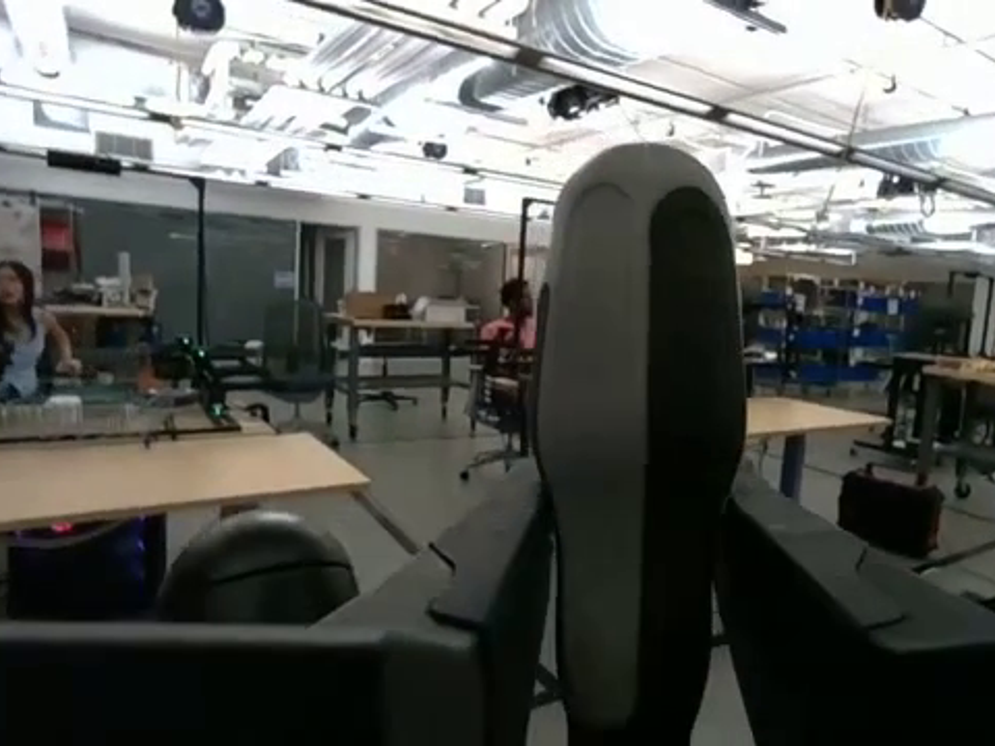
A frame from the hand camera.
How big is the gap between the gripper tips and the grey-white handle located at (637, 415)?
1) 0.9 in
2) 1.4 in

2

